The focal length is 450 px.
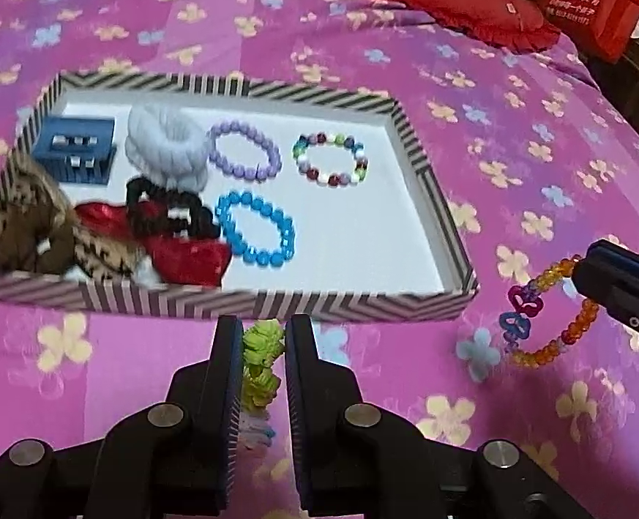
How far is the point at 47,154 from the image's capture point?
28.5 centimetres

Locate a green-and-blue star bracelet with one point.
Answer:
(259, 366)

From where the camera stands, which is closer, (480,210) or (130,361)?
(130,361)

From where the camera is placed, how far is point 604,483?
0.836 ft

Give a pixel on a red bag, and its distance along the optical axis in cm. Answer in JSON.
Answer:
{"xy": [594, 3], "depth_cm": 95.3}

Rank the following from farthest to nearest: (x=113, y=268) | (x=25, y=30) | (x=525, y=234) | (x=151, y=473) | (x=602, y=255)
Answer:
1. (x=25, y=30)
2. (x=525, y=234)
3. (x=113, y=268)
4. (x=602, y=255)
5. (x=151, y=473)

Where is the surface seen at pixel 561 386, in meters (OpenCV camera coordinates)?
(0.187, 0.100, 0.301)

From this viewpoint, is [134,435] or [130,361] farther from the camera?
[130,361]

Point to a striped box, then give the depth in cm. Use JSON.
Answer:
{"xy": [192, 302], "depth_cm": 25.1}

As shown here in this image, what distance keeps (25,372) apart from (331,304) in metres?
0.19

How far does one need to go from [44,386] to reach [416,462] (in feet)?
0.76

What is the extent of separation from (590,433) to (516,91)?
1.666 feet

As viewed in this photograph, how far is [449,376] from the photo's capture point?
0.29m

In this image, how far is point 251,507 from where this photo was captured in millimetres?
212

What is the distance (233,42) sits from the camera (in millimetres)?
471

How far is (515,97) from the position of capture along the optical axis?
1.925ft

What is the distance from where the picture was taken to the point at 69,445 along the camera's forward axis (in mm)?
204

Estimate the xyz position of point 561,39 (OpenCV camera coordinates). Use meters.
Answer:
(0.522, -0.435, 0.760)

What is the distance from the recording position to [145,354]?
0.818ft
